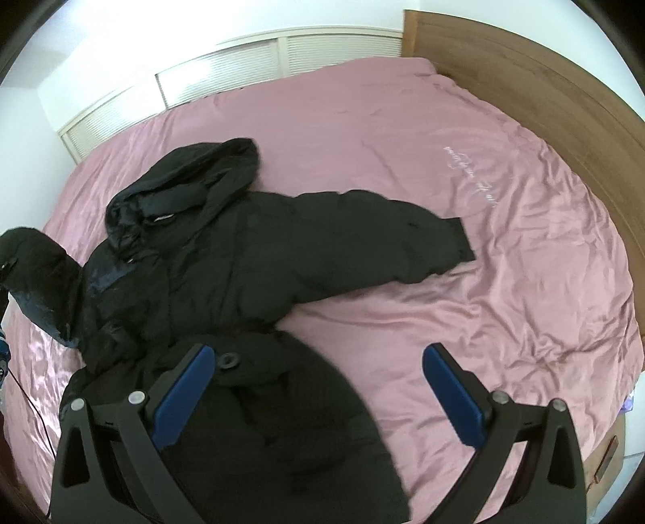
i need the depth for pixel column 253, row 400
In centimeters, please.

29.2

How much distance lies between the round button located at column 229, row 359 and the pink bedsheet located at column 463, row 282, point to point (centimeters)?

40.7

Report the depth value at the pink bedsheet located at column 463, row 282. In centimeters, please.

39.0

